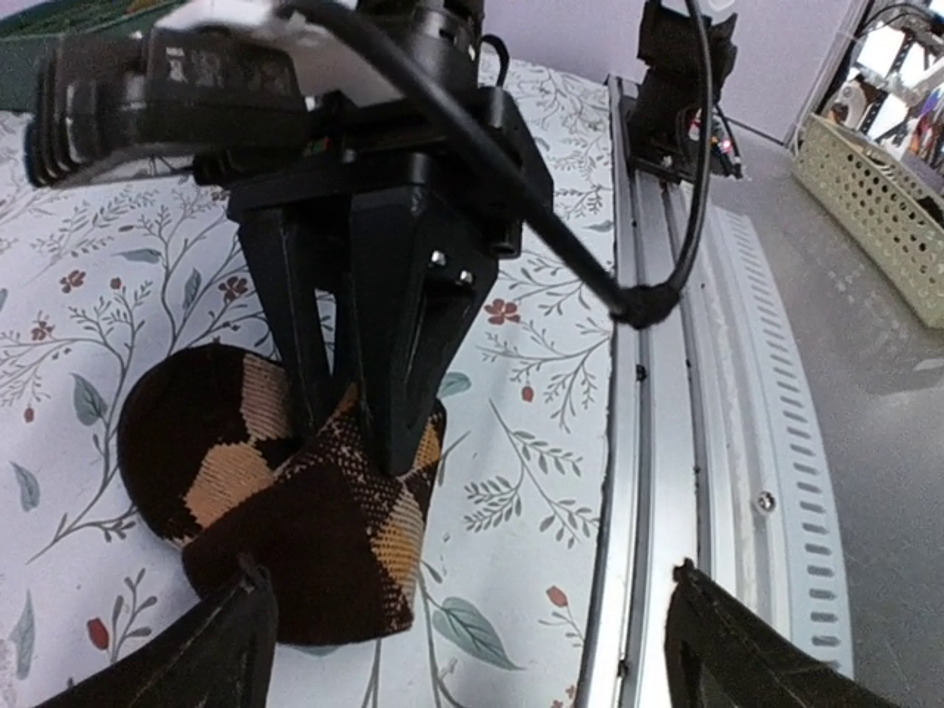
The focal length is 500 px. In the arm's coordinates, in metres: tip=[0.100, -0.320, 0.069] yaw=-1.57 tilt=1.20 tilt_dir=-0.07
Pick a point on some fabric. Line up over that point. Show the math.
Fabric: pixel (123, 276)
Spot straight below the gripper: (432, 646)
Gap right in the image ≈ -0.170 m
Gap up in the image ≈ 0.146 m
Image right, in the arm's axes = (cos(yaw), sin(yaw)) = (cos(-1.57), sin(-1.57)) = (0.001, -1.000)
Image up, in the arm's axes = (-sin(yaw), cos(yaw)) = (1.000, 0.001)
Move = gap right × image right + gap up × image up = -0.170 × (0.001, -1.000) + 0.146 × (1.000, 0.001) = (0.146, 0.170) m
New position = tip + move = (0.100, -0.320) + (0.146, 0.170) = (0.246, -0.150) m
Length of the move = √(0.146² + 0.170²) = 0.224 m
Lined up already (within 0.02 m)? 0.224 ≥ 0.02, so no
